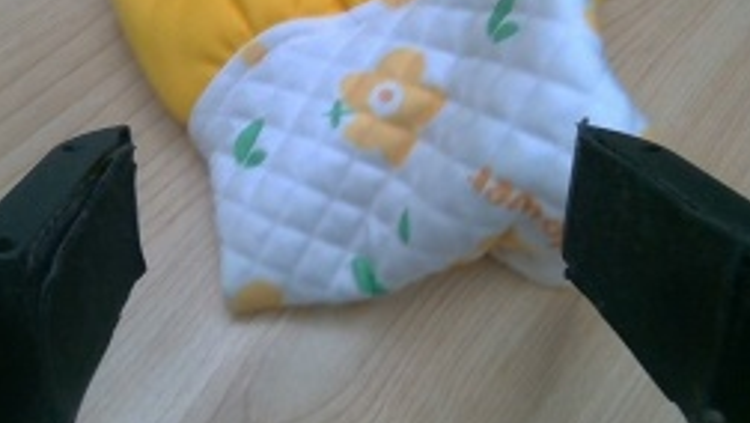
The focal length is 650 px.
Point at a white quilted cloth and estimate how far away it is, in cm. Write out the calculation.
Pixel: (385, 120)
Edge pixels: (195, 136), (605, 63)
Apparent span = √((605 − 195)² + (136 − 63)²) = 416 px
True span ≈ 11.0 cm
Distance from the camera = focal length × true span ÷ apparent span = 650 × 11.0 ÷ 416 = 17.2 cm
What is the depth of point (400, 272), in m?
0.165
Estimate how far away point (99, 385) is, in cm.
16.9
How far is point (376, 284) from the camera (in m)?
0.168
